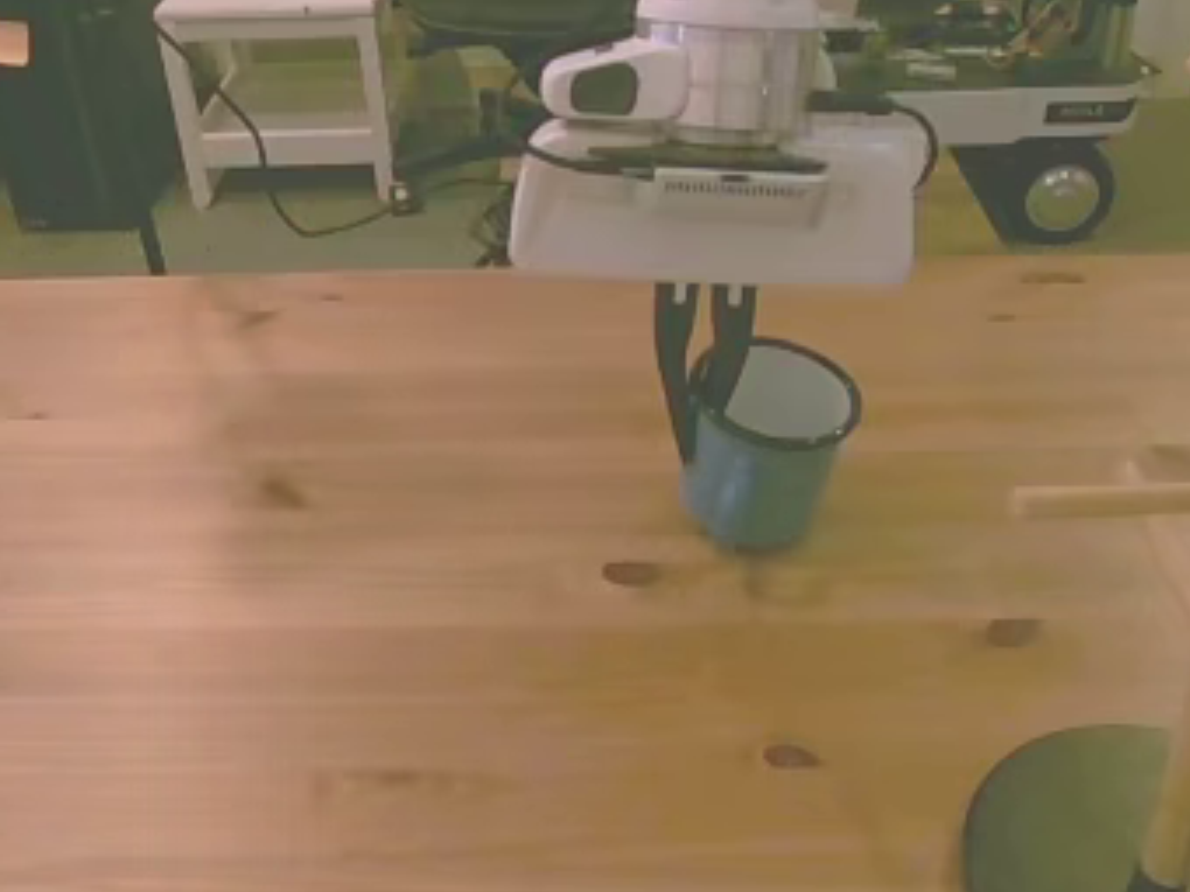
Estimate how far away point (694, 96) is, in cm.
62.8
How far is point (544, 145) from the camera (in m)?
0.650
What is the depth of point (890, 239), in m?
0.674
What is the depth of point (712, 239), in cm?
67.3
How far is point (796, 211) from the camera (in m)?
0.669
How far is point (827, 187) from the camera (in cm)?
66.8
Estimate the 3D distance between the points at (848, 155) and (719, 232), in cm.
7.2
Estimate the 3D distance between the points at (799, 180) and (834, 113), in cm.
3.7
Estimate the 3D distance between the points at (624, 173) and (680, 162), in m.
0.027
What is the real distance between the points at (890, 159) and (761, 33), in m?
0.095
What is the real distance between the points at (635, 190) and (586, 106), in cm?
5.2
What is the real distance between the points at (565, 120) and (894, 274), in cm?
18.0
